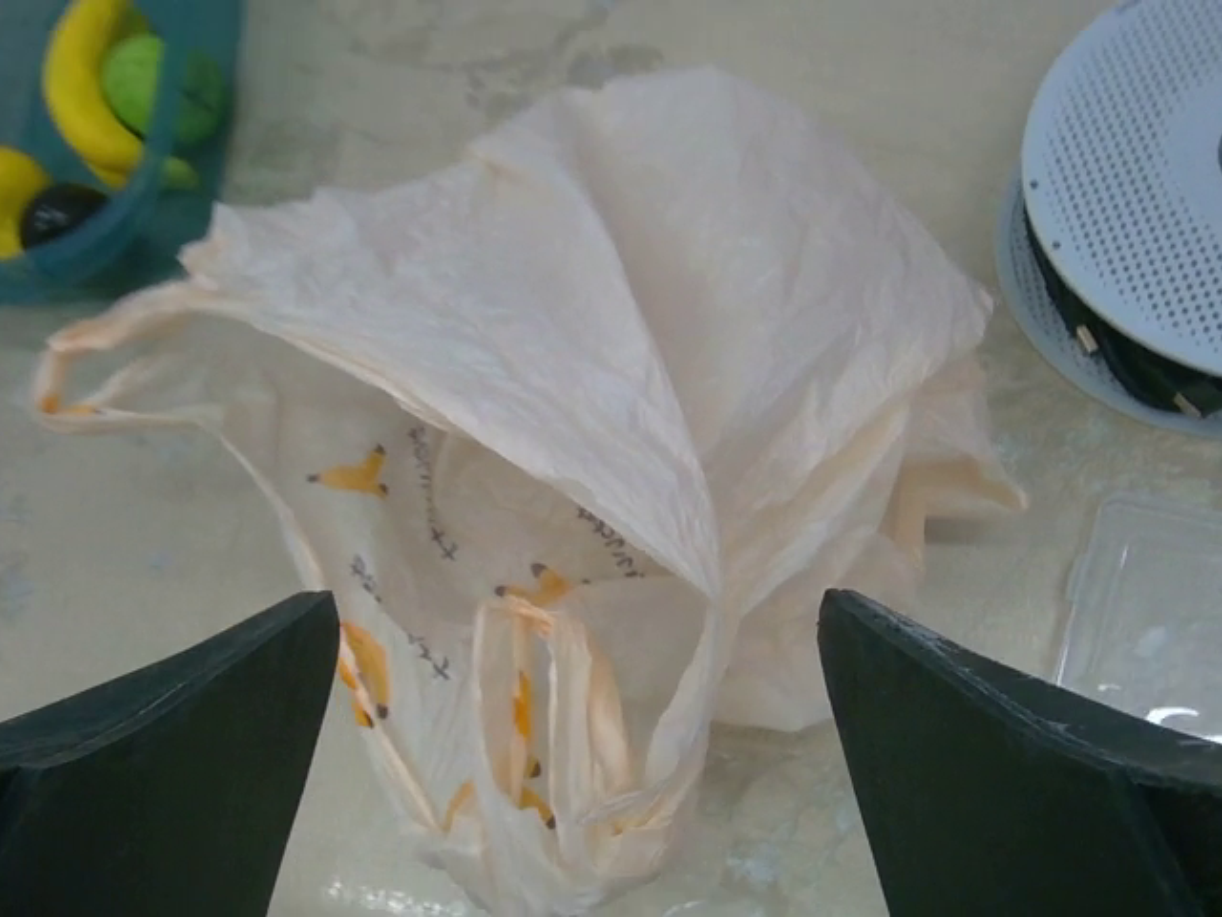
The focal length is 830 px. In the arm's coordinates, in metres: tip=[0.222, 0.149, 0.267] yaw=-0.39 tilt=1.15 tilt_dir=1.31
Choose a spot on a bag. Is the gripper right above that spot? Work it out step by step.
Bag: pixel (577, 373)
Going straight down, the gripper lands at: (731, 692)
Error right in the image ≈ -0.025 m
Error up in the image ≈ 0.089 m
Image right, in the arm's axes = (cos(yaw), sin(yaw)) = (cos(-0.39), sin(-0.39)) = (0.925, -0.380)
Image up, in the arm's axes = (-sin(yaw), cos(yaw)) = (0.380, 0.925)
Move = error right × image right + error up × image up = -0.025 × (0.925, -0.380) + 0.089 × (0.380, 0.925) = (0.011, 0.092) m
Target = tip + move = (0.222, 0.149) + (0.011, 0.092) = (0.233, 0.241) m
Length of the move = √(0.011² + 0.092²) = 0.093 m
Lined up (within 0.02 m)? 0.093 ≥ 0.02, so no
